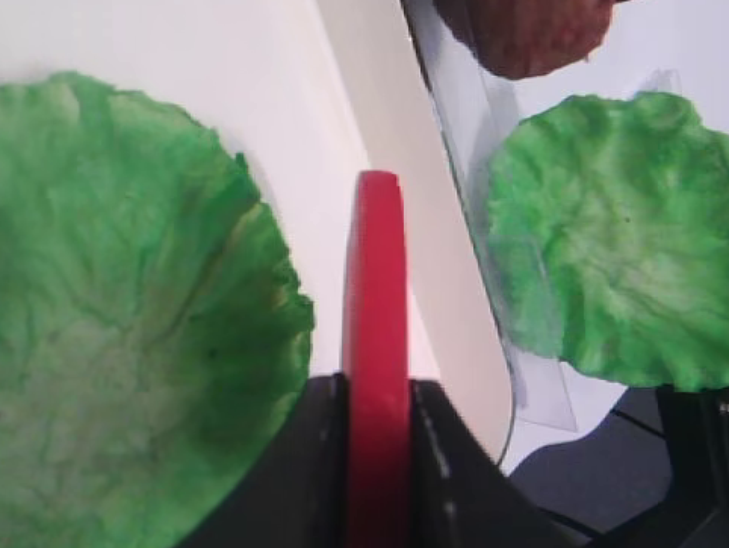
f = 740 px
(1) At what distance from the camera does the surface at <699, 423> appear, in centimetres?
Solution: Approx. 41.4 centimetres.
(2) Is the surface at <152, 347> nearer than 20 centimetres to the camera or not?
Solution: Yes.
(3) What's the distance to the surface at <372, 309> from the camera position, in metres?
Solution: Approx. 0.104 metres.
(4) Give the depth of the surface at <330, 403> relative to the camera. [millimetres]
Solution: Approx. 106 millimetres.
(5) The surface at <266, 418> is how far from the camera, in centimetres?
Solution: Approx. 18.4 centimetres.
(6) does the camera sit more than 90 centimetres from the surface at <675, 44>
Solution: No.
